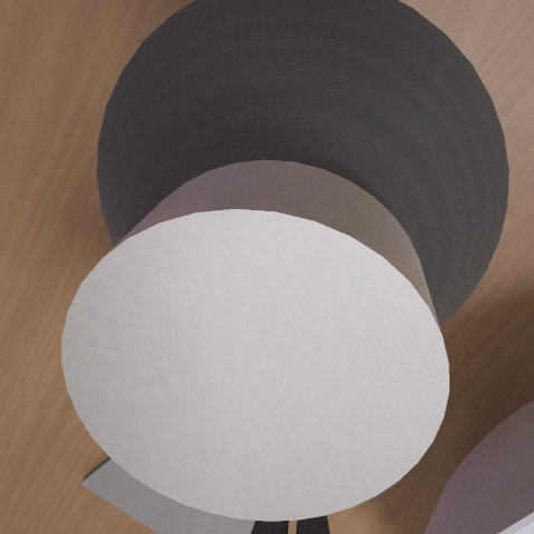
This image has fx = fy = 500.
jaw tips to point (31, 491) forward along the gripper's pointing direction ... 9 centimeters
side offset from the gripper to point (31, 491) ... left 14 centimeters
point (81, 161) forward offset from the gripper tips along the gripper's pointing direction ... 9 centimeters
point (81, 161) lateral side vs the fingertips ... left
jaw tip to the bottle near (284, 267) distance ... 9 centimeters
